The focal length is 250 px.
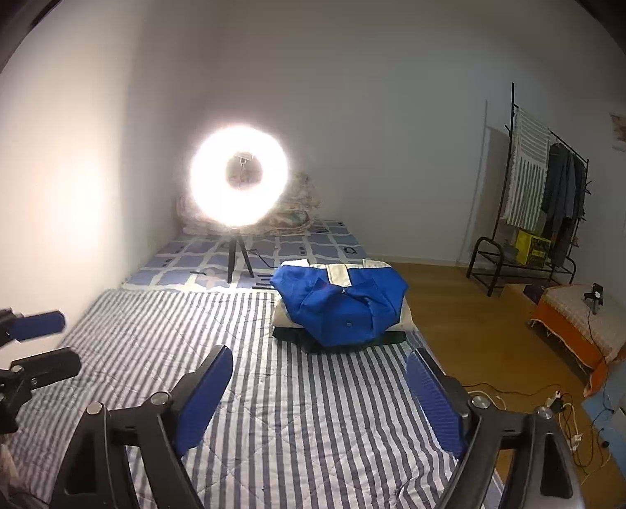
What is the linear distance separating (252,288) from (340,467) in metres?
0.613

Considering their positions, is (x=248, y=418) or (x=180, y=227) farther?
(x=180, y=227)

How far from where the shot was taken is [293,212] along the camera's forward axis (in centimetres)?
132.8

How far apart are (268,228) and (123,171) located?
2.566 feet

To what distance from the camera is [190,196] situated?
1199 mm

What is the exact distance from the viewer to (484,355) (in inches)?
40.50

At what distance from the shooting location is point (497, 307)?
4.986 feet

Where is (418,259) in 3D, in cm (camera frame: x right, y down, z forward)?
(92.9, 3.2, 211.5)

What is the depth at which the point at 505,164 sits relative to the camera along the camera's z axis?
1781 millimetres

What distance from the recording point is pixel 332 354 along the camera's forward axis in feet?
1.751

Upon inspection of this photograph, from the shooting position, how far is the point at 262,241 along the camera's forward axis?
1.235 meters

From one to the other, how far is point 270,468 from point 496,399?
3.351 feet

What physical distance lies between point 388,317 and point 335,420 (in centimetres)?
25.6

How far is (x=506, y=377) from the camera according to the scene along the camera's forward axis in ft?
2.847

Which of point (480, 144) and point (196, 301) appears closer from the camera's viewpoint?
point (196, 301)

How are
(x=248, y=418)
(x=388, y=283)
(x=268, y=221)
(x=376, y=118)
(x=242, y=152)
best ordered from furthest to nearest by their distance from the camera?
(x=376, y=118) > (x=268, y=221) > (x=242, y=152) > (x=388, y=283) > (x=248, y=418)

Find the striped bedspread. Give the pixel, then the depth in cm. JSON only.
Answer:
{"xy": [315, 445], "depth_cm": 32.0}

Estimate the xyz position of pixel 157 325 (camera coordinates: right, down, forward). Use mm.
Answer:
(-402, 174, 551)
